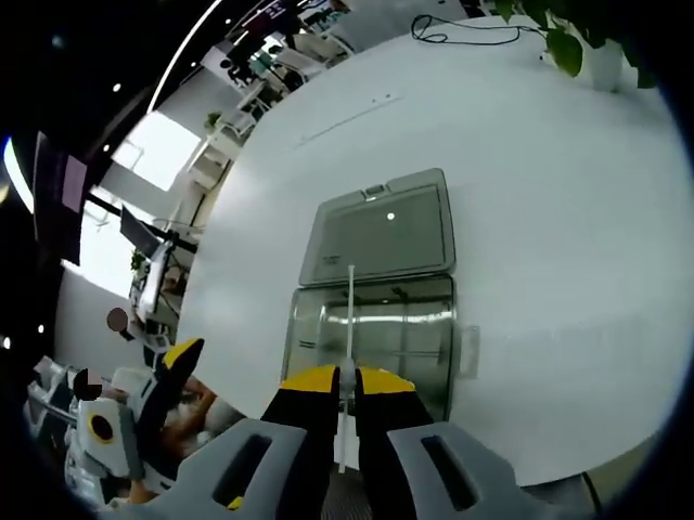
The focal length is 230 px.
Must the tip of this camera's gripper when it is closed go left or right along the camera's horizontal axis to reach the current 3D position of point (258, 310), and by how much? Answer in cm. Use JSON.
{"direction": "left", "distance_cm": 14.7}

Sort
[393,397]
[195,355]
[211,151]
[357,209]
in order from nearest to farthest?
1. [393,397]
2. [195,355]
3. [357,209]
4. [211,151]

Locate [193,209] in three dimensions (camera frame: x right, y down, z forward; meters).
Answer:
(-3.202, -1.155, 3.903)

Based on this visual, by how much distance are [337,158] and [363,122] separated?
0.317 feet

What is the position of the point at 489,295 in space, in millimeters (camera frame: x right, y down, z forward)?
(124, 26, 172)

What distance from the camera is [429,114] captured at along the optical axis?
29.0 centimetres

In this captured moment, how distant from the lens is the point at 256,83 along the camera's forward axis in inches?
109.95

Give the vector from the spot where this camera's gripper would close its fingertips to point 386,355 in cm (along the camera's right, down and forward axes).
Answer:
(3.3, 2.5, 8.0)

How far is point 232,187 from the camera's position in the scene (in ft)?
2.242

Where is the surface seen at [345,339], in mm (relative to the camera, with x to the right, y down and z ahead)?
(-2, 80, 237)

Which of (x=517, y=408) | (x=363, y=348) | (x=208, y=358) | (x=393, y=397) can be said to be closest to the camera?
(x=393, y=397)

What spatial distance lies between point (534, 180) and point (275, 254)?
381 mm

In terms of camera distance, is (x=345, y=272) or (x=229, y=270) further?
(x=229, y=270)

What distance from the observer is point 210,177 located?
143.16 inches

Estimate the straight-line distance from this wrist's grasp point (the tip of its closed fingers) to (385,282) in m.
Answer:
0.091

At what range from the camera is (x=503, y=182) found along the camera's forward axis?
193mm

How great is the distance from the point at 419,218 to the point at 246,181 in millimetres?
590

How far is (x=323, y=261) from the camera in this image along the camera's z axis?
258 millimetres

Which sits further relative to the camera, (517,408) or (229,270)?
(229,270)

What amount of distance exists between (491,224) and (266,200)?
1.441ft

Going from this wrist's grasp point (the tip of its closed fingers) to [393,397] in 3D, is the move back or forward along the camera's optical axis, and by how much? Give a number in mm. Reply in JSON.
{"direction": "back", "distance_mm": 44}

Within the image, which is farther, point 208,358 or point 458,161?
point 208,358

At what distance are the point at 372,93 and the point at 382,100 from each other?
0.064m

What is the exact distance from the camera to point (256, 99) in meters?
2.577

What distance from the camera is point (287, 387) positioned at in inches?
3.34

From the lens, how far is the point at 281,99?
125.48 inches

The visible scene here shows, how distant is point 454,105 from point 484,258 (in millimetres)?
261
